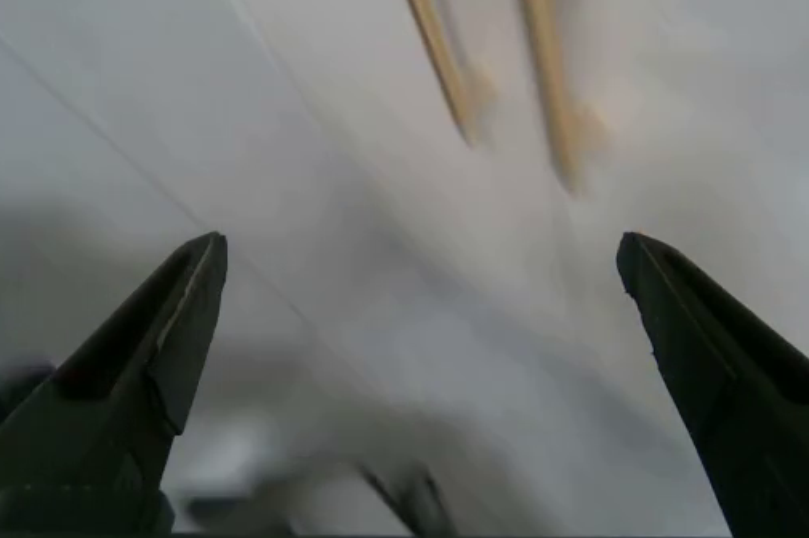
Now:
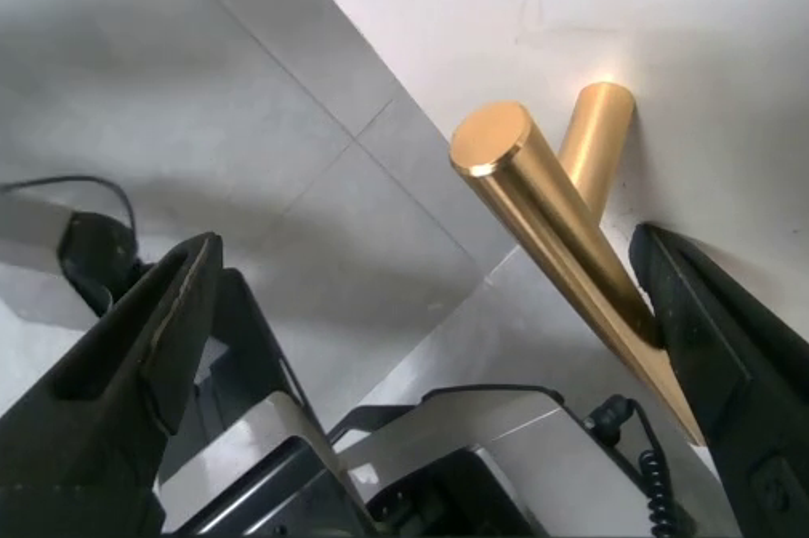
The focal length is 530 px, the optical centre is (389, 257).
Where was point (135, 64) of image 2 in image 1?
out of view
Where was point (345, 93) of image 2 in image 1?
[153, 198]
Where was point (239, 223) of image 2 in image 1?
[38, 325]
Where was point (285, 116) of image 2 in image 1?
[91, 220]
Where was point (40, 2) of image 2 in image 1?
out of view
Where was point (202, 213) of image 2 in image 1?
out of view
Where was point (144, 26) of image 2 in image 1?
out of view
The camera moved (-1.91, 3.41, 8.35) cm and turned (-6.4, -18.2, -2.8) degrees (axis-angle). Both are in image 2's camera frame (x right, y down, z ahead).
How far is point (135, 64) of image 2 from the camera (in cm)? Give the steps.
Same point in image 1: out of view, so can't triangulate
Estimated depth ≈ 53.7 cm
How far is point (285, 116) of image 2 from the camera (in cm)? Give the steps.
Same point in image 1: (91, 220)
Lens distortion: small
Corrected for the turn = (91, 220) rotated by (6.4, 18.2, 2.8) degrees = (285, 158)
Shift in y = 158 - 116 = 42 px
Pixels from centre = 158 - 257 = -99 px
Depth = (focal length × move down - pixels from centre × move ahead) / shift = (530 × 3.41 - (-99) × 8.35) / 42 = (1807.3 - (-826.65)) / 42 = 2633.95 / 42 = 62.7 cm
